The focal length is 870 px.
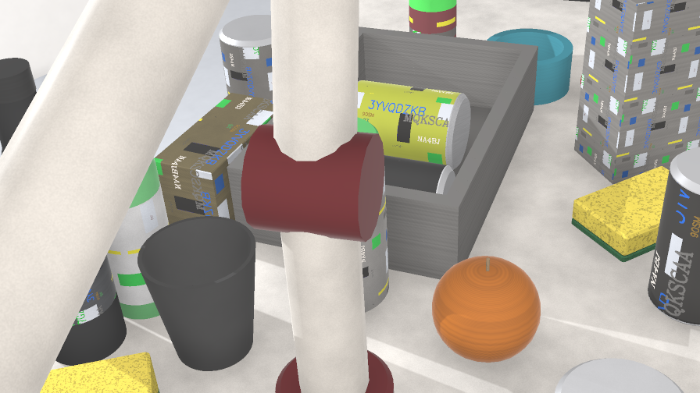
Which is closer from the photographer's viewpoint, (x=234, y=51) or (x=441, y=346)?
(x=441, y=346)

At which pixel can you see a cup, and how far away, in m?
(207,309), 0.593 m

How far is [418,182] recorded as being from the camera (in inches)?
29.04

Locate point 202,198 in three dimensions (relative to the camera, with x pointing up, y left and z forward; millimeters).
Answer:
(-2, 126, 742)

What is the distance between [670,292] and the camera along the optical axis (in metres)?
0.641

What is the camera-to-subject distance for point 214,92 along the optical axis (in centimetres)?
291.4

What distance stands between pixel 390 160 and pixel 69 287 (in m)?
0.499

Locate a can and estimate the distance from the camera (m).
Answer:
[417, 121], 0.798 m

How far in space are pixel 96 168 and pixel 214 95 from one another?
265.5 centimetres

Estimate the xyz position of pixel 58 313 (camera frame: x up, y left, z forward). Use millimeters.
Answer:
(-37, 92, 276)

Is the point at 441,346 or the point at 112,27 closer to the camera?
the point at 112,27

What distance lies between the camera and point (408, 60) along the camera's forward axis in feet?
3.078

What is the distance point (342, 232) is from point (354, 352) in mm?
106

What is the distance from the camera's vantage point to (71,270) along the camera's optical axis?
0.915 ft

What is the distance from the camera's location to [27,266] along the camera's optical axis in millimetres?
269

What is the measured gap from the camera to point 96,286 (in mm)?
623

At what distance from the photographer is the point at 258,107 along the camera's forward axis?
81.2 centimetres

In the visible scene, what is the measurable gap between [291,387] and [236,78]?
40.0 centimetres

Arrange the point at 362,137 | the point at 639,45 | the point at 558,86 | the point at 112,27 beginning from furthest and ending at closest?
the point at 558,86
the point at 639,45
the point at 362,137
the point at 112,27

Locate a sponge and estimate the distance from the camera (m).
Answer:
(624, 214), 0.723 m
